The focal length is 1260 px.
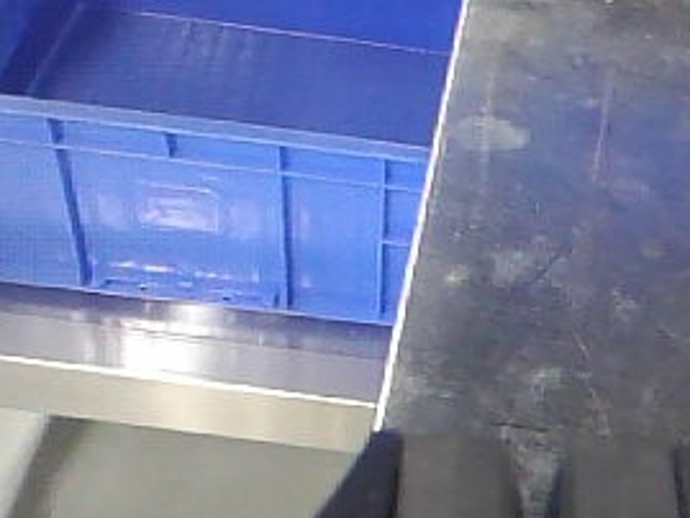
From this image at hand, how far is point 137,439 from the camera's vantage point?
1341mm

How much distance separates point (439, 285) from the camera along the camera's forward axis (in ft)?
1.202

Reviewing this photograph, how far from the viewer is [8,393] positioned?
89.1 centimetres

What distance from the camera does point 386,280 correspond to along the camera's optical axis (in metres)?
0.851

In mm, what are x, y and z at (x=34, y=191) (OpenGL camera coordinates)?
(-196, 44, -847)

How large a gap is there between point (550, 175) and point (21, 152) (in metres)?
0.496

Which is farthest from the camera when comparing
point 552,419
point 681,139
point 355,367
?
point 355,367

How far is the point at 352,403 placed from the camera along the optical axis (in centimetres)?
83.1

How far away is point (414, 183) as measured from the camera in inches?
30.60

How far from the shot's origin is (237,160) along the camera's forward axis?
78.6 cm

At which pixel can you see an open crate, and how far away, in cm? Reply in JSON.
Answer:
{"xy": [150, 126], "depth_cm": 77.7}

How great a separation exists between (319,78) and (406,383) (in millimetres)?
751

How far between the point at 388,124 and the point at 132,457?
49.7cm

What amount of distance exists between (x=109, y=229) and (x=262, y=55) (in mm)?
286

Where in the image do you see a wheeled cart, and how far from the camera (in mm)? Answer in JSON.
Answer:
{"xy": [98, 367], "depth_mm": 859}

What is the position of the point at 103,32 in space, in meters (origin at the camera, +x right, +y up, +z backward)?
(-0.202, 0.193, -1.114)

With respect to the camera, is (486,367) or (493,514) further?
(486,367)

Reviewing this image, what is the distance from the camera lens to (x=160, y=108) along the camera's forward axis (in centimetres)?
103.8

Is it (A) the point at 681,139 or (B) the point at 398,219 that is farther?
(B) the point at 398,219
